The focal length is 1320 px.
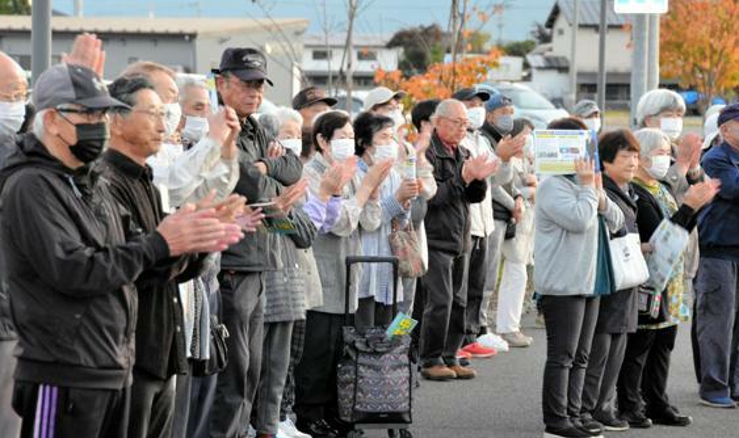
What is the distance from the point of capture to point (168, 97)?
624 centimetres

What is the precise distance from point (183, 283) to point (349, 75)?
41.5 feet

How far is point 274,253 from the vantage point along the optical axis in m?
7.19

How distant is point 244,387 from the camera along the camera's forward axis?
7169mm

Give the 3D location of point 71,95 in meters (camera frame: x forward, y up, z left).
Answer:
(4.77, 0.45, 1.08)

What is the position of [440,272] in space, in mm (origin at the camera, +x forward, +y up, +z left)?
(10225, -413, -550)

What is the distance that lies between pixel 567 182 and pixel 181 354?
3656mm

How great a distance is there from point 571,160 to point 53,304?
14.1 feet

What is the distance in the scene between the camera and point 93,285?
457cm

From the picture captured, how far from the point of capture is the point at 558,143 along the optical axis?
8.17 m

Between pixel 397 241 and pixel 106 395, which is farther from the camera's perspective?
pixel 397 241

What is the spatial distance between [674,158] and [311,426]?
4.05 metres

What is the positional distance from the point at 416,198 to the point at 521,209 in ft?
8.56

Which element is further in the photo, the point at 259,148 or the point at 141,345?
the point at 259,148

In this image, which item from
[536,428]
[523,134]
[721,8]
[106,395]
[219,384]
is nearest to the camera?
[106,395]

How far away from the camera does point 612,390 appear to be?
886 cm

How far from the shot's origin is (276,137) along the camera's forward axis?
27.2ft

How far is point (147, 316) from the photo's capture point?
17.2 ft

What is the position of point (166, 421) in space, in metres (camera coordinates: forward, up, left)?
(5.50, -0.85, 0.85)

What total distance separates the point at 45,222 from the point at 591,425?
16.0ft

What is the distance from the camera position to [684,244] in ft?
28.5

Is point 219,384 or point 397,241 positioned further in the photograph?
point 397,241

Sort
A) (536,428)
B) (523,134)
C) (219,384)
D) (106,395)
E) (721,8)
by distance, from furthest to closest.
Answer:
(721,8) > (523,134) > (536,428) > (219,384) > (106,395)
